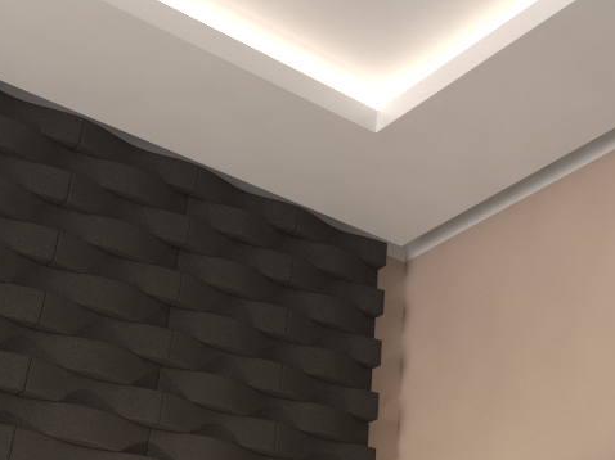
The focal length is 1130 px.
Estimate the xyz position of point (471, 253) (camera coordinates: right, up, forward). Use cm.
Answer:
(59, -9, 412)

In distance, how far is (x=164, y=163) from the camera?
12.7 feet

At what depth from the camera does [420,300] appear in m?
4.30

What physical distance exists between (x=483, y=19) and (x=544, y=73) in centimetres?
26

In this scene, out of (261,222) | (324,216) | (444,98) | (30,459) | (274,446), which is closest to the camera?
(30,459)

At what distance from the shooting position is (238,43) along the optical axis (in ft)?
11.4

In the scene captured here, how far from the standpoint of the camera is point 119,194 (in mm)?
3752

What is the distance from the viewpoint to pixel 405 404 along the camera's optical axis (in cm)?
415

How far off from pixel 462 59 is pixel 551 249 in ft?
2.51

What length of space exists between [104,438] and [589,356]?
1.43m

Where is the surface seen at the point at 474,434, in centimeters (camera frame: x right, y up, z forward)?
(55, -69, 377)

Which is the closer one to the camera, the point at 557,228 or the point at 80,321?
the point at 80,321

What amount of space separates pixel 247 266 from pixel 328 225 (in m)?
0.44

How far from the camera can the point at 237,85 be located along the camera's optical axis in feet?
11.6

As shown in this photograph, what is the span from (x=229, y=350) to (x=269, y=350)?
0.16 meters

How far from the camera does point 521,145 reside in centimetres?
367

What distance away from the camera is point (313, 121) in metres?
3.66

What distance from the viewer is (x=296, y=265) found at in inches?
158

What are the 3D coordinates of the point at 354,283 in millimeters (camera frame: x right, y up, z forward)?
(171, -194, 4183)

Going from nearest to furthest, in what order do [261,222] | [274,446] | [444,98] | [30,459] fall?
[30,459], [444,98], [274,446], [261,222]

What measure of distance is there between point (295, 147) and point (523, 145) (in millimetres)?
747

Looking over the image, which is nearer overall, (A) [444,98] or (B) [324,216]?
(A) [444,98]

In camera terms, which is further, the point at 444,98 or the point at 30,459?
the point at 444,98
